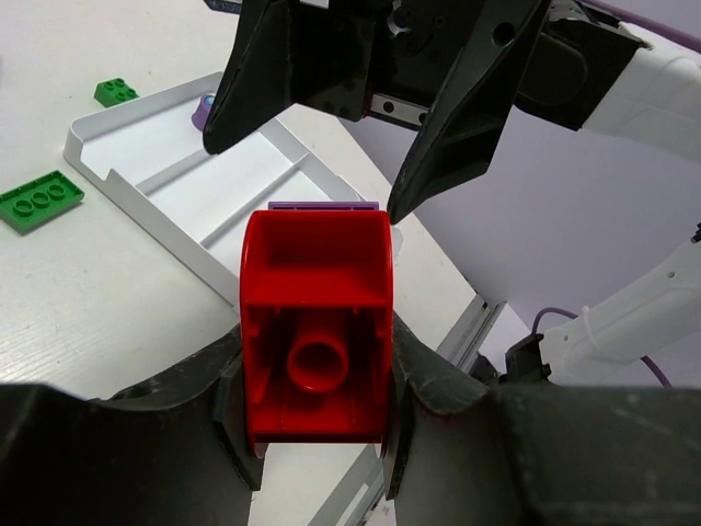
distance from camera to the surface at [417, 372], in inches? Close to 3.4 in.
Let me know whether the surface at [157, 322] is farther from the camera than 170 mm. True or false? True
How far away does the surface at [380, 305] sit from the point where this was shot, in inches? I'd say 3.5 in.
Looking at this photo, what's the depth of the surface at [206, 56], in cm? Somewhere near 64.3 cm.
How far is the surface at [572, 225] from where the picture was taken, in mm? The depth is 705 mm.
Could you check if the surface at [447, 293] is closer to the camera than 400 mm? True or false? False
